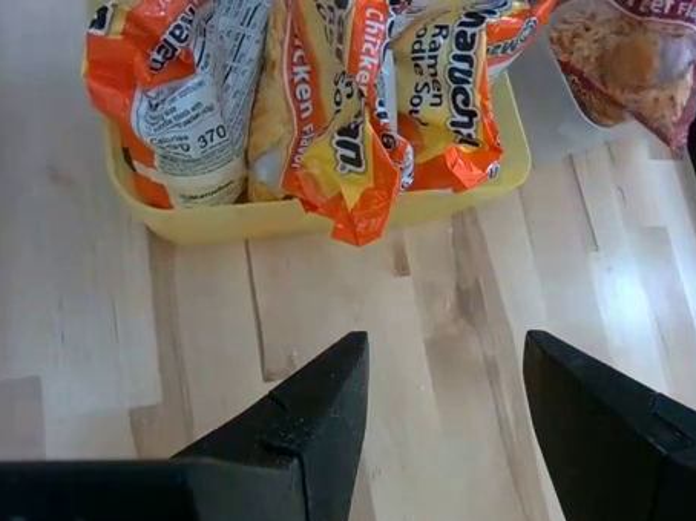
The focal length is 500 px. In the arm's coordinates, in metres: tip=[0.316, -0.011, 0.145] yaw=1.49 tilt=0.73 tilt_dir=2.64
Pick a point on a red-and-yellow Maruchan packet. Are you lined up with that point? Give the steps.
Red-and-yellow Maruchan packet: pixel (446, 117)
Spot straight below the gripper: (328, 397)
Error right in the image ≈ 0.032 m
Error up in the image ≈ 0.118 m
Image right, in the arm's axes = (cos(yaw), sin(yaw)) = (cos(1.49), sin(1.49)) = (0.081, 0.997)
Image up, in the arm's axes = (-sin(yaw), cos(yaw)) = (-0.997, 0.081)
Move = error right × image right + error up × image up = 0.032 × (0.081, 0.997) + 0.118 × (-0.997, 0.081) = (-0.115, 0.041) m
New position = tip + move = (0.316, -0.011) + (-0.115, 0.041) = (0.201, 0.030) m
Distance to move = √((-0.115)² + 0.041²) = 0.122 m
Lined up (within 0.02 m)? 0.122 ≥ 0.02, so no
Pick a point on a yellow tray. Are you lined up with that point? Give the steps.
Yellow tray: pixel (210, 224)
Spot straight below the gripper: (328, 397)
Error right in the image ≈ -0.060 m
Error up in the image ≈ 0.064 m
Image right, in the arm's axes = (cos(yaw), sin(yaw)) = (cos(1.49), sin(1.49)) = (0.081, 0.997)
Image up, in the arm's axes = (-sin(yaw), cos(yaw)) = (-0.997, 0.081)
Move = error right × image right + error up × image up = -0.060 × (0.081, 0.997) + 0.064 × (-0.997, 0.081) = (-0.069, -0.055) m
New position = tip + move = (0.316, -0.011) + (-0.069, -0.055) = (0.247, -0.066) m
Distance to move = √((-0.069)² + (-0.055)²) = 0.088 m
Lined up (within 0.02 m)? 0.088 ≥ 0.02, so no
